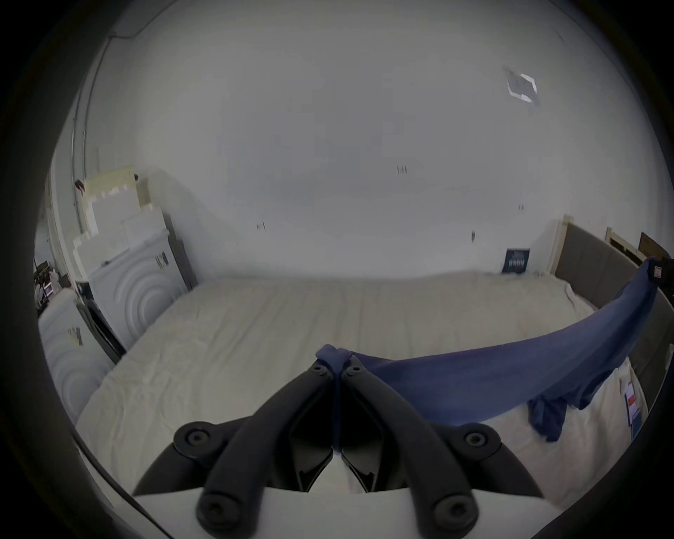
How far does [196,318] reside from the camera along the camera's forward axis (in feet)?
2.200

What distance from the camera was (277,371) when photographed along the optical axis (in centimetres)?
46.4

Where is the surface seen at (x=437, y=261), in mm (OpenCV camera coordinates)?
(455, -38, 834)

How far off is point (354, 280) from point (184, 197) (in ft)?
3.445

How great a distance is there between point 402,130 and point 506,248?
72.5cm

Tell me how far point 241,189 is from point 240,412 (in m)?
0.875

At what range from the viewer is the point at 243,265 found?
3.300 ft

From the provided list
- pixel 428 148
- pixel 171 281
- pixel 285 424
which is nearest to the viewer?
pixel 285 424

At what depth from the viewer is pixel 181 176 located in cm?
80.6

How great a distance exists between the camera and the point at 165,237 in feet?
2.741

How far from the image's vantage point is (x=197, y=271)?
43.14 inches

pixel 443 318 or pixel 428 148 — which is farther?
pixel 428 148

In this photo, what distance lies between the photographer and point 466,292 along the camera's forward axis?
0.674 meters

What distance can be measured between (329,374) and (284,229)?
85.6 cm

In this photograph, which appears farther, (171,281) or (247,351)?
(171,281)

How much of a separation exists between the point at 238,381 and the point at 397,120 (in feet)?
3.292

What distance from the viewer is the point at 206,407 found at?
34.4 centimetres

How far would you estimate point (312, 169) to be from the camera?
73.6cm

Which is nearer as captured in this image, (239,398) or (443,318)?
(239,398)

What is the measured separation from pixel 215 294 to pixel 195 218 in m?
0.473

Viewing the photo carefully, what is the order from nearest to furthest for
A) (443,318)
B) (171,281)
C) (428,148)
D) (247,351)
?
(247,351)
(443,318)
(428,148)
(171,281)

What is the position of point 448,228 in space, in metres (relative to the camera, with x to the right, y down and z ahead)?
(0.472, -0.179, 0.759)

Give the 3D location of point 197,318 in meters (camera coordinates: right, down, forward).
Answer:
(-0.581, 0.198, 0.674)
